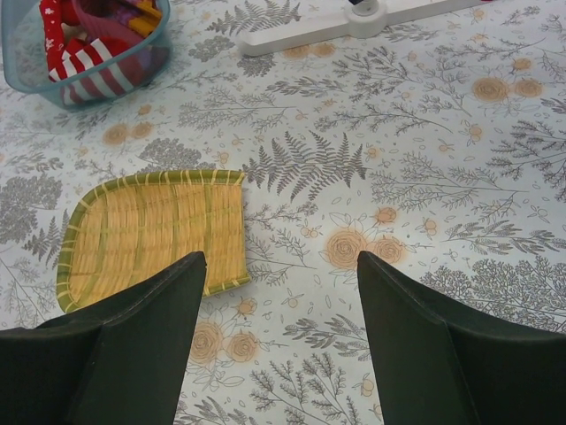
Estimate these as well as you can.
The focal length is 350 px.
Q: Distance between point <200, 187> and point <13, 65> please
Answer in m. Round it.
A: It comes to 0.36 metres.
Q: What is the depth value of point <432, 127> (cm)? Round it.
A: Close to 40 centimetres.
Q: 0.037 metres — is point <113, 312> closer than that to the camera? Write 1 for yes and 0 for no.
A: 0
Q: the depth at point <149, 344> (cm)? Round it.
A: I'd say 9 centimetres.
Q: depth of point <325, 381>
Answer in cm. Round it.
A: About 31 centimetres from the camera.
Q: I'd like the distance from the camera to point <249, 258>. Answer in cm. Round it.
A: Its depth is about 37 centimetres.
